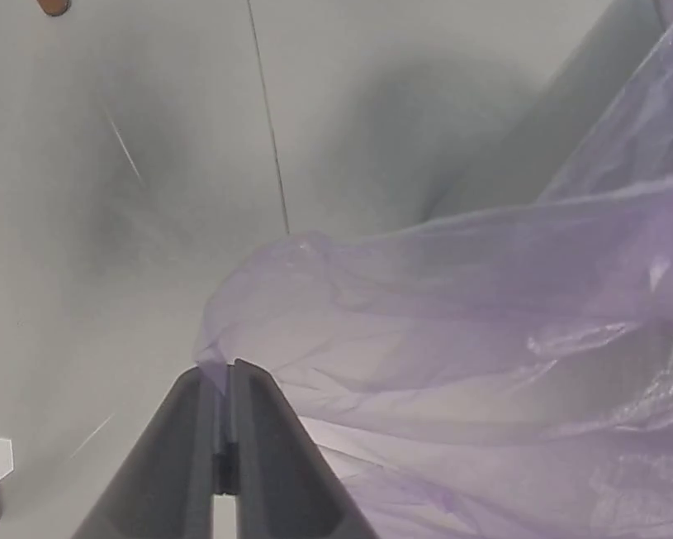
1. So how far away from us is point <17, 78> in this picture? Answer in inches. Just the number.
10.4
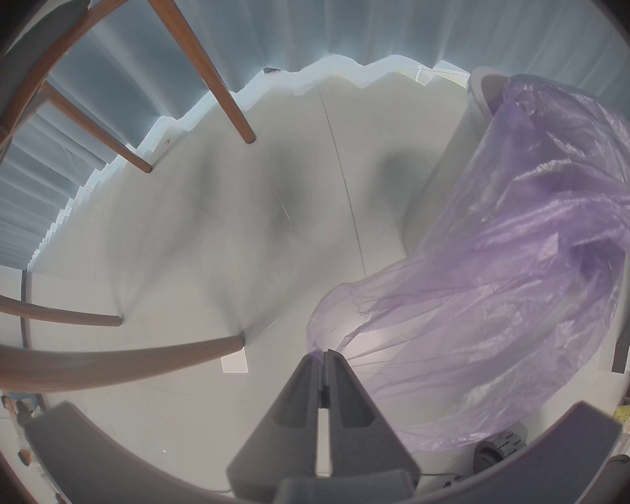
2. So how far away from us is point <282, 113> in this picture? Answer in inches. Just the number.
15.3
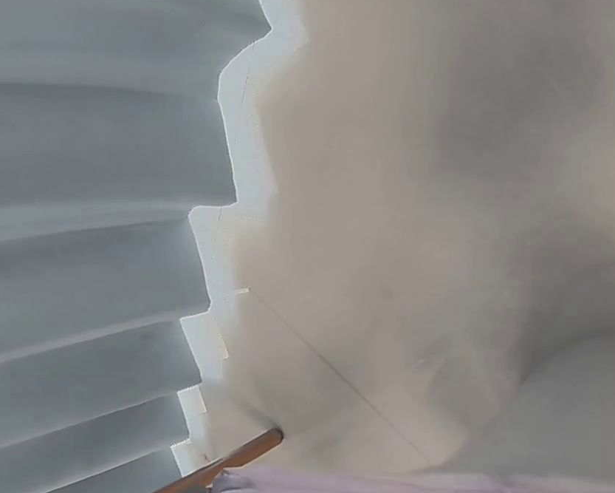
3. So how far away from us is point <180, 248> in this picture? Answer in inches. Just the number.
22.1
